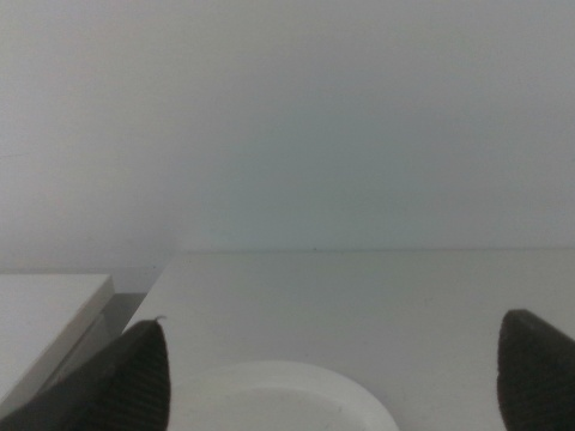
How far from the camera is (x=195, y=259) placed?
2.203ft

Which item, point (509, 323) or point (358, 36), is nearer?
point (509, 323)

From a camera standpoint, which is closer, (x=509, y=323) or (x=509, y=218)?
(x=509, y=323)

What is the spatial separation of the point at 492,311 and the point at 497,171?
0.178 metres

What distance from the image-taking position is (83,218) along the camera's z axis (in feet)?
2.224

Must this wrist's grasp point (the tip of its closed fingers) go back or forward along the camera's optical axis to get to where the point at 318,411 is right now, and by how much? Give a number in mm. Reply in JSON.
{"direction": "forward", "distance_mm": 280}

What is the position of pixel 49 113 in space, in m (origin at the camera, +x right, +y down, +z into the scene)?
(-0.267, -0.115, 0.629)

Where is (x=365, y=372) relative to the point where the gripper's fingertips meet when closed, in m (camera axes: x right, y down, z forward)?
(0.054, 0.097, 0.321)

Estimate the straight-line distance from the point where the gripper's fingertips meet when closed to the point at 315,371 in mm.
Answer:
315

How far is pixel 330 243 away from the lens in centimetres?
66.2

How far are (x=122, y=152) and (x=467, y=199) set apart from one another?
1.330 ft

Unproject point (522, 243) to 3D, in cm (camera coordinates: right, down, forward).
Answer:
(28.4, 3.4, 64.3)

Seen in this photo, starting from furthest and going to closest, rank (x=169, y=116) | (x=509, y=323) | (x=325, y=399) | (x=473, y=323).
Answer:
(x=169, y=116) > (x=473, y=323) > (x=325, y=399) > (x=509, y=323)

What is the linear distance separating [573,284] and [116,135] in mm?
526

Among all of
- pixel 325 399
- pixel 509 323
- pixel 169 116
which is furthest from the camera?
pixel 169 116

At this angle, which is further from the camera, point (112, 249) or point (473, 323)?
point (112, 249)

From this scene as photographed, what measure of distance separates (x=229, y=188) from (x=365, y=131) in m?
0.174

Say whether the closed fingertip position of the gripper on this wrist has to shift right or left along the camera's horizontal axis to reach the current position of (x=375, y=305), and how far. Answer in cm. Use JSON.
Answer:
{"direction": "right", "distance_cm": 7.8}

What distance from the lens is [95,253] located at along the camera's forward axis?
0.695 metres

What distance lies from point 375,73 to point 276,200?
0.185m

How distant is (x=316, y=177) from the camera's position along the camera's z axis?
0.632 m

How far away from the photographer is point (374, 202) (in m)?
0.637

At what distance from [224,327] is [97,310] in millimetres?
159

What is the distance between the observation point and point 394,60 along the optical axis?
1.895 feet

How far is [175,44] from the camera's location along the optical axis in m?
0.590

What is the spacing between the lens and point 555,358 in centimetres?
9.2

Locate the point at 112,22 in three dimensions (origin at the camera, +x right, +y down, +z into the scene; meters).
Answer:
(-0.185, -0.204, 0.586)
